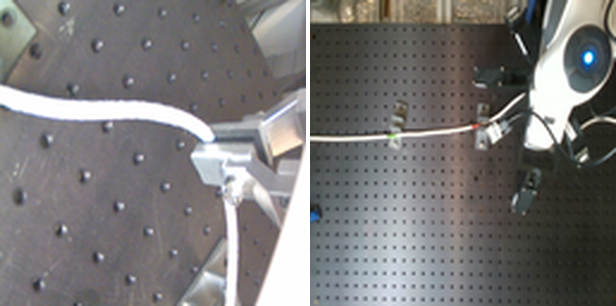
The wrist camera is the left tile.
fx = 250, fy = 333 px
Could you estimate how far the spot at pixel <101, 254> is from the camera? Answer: Approximately 13.0 cm
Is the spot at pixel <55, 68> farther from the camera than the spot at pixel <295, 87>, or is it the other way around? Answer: The spot at pixel <295, 87>
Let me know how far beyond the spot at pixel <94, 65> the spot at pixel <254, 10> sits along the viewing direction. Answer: Approximately 68.1 cm
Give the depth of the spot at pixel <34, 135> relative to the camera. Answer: Approximately 11.1 cm
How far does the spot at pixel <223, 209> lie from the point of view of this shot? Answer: Approximately 19.1 cm
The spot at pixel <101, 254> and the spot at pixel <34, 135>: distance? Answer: Approximately 5.8 cm
